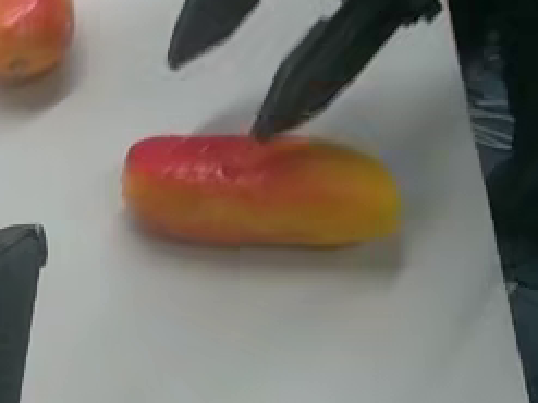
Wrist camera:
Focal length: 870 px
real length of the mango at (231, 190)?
11 centimetres
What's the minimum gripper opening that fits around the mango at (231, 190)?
4 centimetres
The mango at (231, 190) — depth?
34 centimetres
